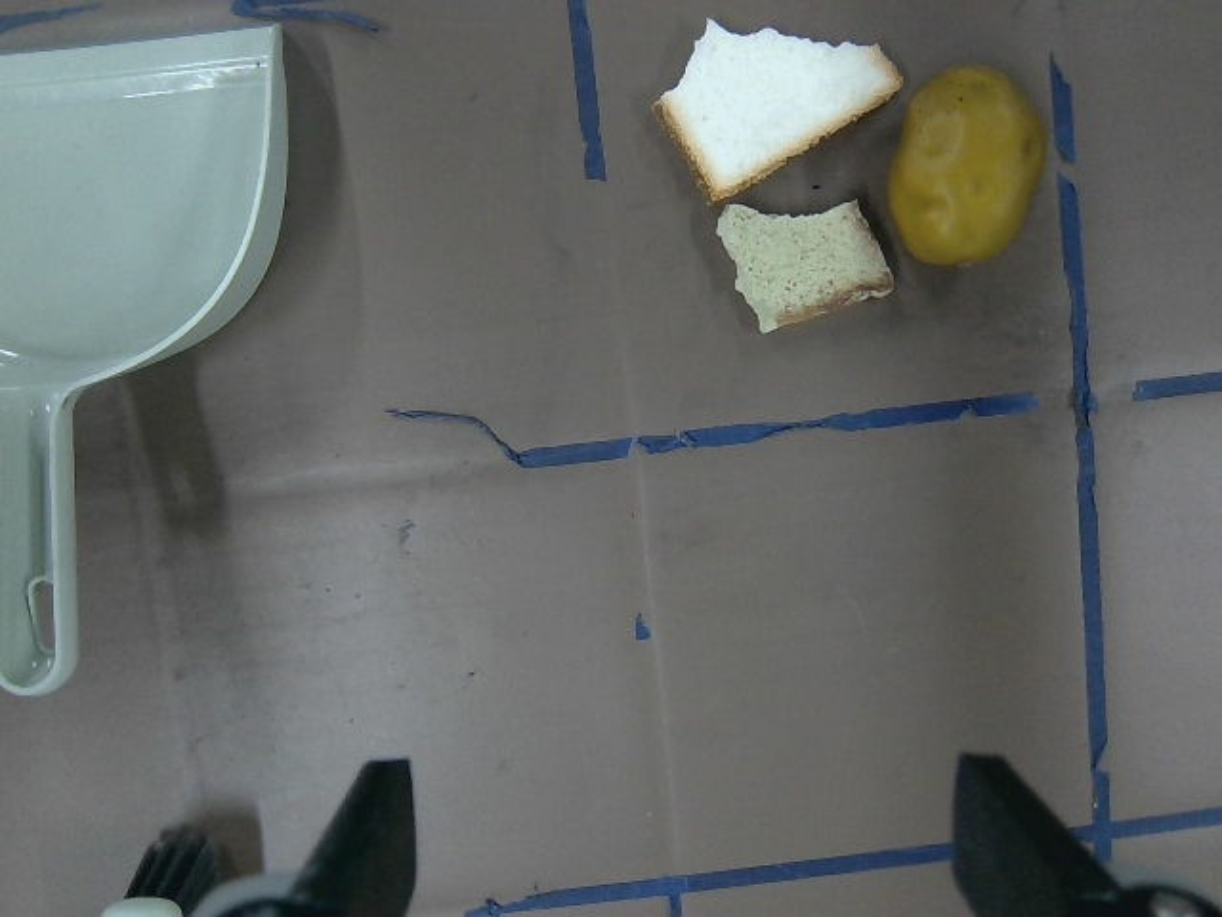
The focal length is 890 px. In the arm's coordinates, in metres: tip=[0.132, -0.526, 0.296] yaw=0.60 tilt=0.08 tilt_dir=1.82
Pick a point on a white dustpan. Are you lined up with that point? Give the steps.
White dustpan: at (142, 148)
Spot straight below the gripper: (623, 550)
Error right in the picture: about -0.233 m
Error up in the picture: about 0.207 m
Picture right, in the arm's axes = (cos(yaw), sin(yaw)) = (cos(0.60), sin(0.60)) = (0.825, 0.565)
Picture up, in the arm's axes = (-sin(yaw), cos(yaw)) = (-0.565, 0.825)
Move = error right * picture right + error up * picture up = -0.233 * (0.825, 0.565) + 0.207 * (-0.565, 0.825) = (-0.309, 0.039) m
New position = tip + move = (0.132, -0.526) + (-0.309, 0.039) = (-0.177, -0.487) m
Length of the move = sqrt((-0.309)^2 + 0.039^2) = 0.311 m
Lined up (within 0.02 m)? 0.311 >= 0.02, so no
